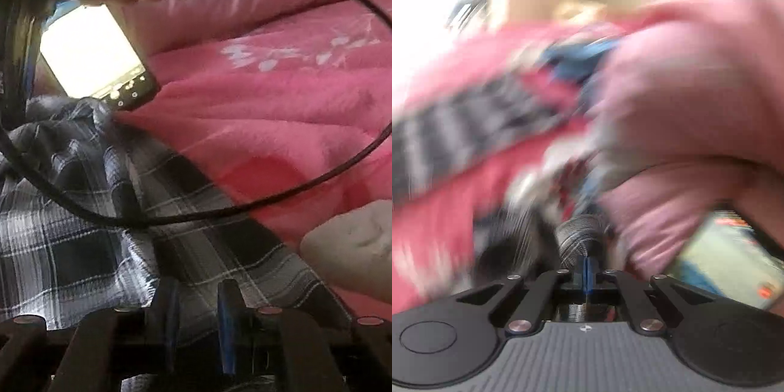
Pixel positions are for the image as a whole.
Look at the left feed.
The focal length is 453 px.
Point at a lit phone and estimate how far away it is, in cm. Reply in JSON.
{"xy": [99, 56], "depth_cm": 35.4}
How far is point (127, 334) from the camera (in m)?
0.093
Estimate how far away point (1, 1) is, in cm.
19.5
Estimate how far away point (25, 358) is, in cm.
7.5
